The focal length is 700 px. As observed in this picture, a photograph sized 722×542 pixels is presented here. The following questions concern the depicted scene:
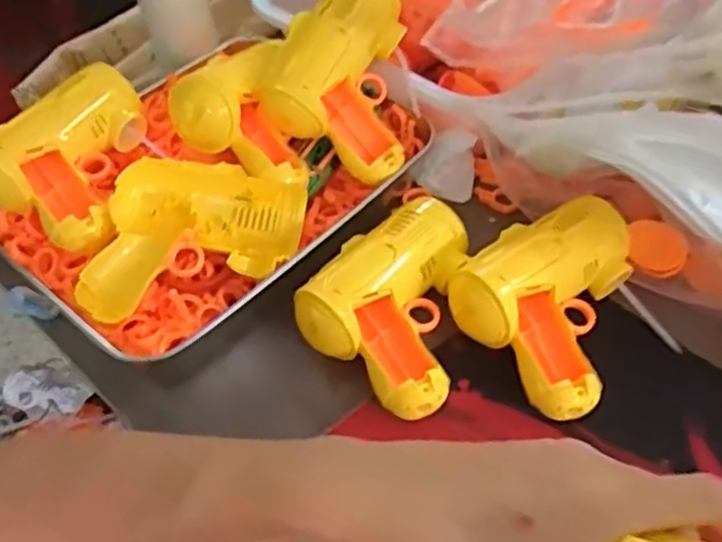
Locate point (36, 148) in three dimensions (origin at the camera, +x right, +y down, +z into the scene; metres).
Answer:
(-0.232, -0.087, 0.504)

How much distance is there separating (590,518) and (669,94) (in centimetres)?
36.6

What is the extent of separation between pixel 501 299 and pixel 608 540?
226mm

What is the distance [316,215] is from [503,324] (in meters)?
0.182

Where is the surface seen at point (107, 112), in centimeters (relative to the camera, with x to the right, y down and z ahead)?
(-19.6, -12.2, 54.4)

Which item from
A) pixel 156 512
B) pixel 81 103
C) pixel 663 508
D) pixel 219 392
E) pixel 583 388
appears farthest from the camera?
pixel 81 103

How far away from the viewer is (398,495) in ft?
0.778

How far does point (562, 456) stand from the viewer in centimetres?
24.8

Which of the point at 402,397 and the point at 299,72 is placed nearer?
the point at 402,397

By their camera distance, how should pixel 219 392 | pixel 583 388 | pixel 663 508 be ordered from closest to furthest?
pixel 663 508 < pixel 583 388 < pixel 219 392

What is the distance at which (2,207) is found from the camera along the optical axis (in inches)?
20.92

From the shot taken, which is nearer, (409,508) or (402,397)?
(409,508)

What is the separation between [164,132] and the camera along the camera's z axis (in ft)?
1.911

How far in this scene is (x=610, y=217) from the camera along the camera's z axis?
48.0 cm

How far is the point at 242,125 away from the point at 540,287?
25.3 cm

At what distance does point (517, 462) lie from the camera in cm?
24.5

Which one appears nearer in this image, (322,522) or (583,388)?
(322,522)

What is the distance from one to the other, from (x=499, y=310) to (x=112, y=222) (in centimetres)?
27.1

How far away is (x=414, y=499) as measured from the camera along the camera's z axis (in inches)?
9.30

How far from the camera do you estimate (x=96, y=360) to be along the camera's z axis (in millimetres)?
472

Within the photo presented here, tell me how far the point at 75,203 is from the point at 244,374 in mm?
187

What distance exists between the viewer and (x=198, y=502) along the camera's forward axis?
0.253m

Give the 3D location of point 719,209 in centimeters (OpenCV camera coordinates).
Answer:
(21.1, -3.6, 41.5)
